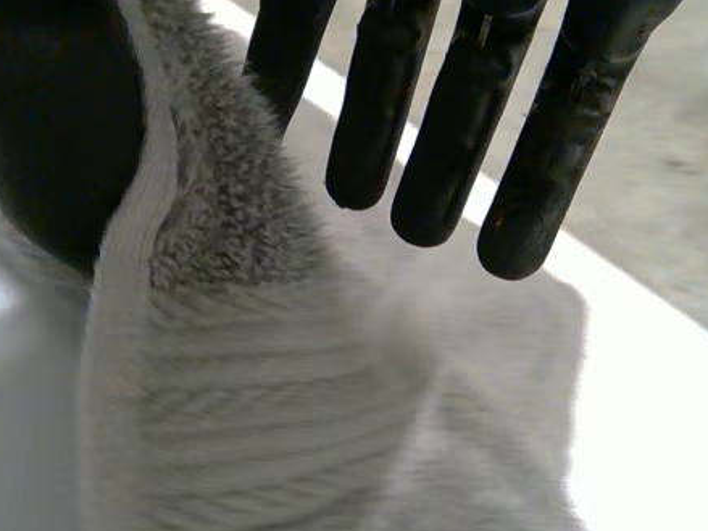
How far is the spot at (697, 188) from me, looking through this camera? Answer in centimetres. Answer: 61.2 cm
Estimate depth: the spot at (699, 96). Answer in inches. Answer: 23.3 in
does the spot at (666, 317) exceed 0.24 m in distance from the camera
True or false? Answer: true
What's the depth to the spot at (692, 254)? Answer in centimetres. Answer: 62.9 cm
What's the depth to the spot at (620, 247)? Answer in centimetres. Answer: 64.5 cm
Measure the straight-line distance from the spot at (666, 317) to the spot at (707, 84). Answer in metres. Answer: 0.210 m
